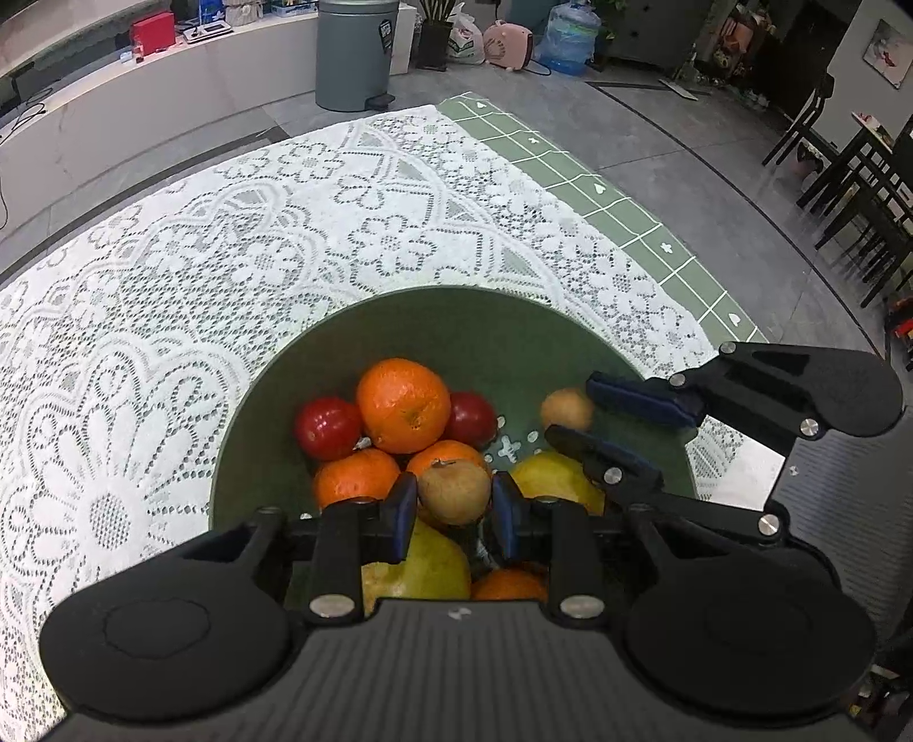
Estimate the width of the orange: is it below 3 centimeters? (yes/no)
no

To get the yellow fruit seen at (419, 564) onto the orange, is the required image direction down or up?
up

From the orange seen at (402, 402), in which camera directions and by how much does the green bowl seen at (503, 331) lie? Left/right, up/down, forward/back please. No need to be exact.
5 centimeters to the right, 3 centimeters up, 2 centimeters forward

In image coordinates, must the green bowl seen at (503, 331) move up or down to reach the small brown fruit seen at (453, 490)?
down

